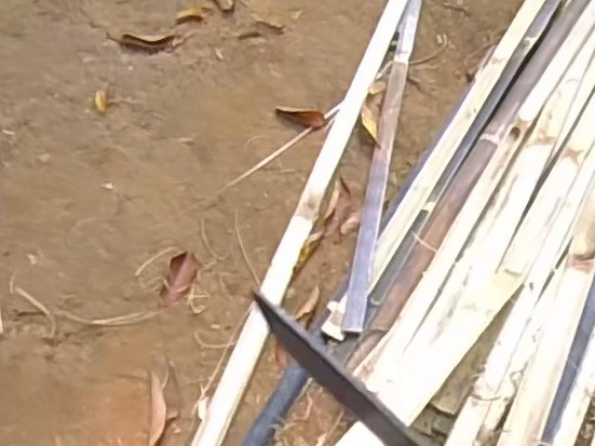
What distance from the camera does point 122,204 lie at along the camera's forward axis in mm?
1092

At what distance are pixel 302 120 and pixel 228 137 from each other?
0.119 meters

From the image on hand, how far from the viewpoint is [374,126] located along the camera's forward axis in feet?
3.704

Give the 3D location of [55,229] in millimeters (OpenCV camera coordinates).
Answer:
(-337, 9, 1084)

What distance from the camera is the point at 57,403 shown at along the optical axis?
0.954 metres

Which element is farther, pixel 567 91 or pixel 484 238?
pixel 567 91

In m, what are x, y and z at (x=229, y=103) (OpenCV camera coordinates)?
(-0.106, -0.192, 1.191)

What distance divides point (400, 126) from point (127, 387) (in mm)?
558

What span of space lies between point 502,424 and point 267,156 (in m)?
0.529

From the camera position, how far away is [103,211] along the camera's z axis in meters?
1.089

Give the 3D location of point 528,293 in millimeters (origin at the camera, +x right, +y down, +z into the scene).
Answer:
(316, 96, 967)

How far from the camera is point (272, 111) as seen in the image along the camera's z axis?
1176mm

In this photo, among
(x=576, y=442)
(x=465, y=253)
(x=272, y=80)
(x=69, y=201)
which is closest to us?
(x=576, y=442)

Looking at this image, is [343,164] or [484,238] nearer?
[484,238]

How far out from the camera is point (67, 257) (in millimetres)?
1056

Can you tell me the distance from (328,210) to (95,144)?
0.377 metres

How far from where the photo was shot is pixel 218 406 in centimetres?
92.5

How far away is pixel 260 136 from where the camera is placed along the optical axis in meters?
1.151

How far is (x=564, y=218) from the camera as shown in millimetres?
1024

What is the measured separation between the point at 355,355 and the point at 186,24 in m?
0.692

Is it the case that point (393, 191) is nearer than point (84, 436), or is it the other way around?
point (84, 436)

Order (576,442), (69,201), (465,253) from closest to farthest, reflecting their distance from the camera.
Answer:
(576,442) < (465,253) < (69,201)

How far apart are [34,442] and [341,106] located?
642mm
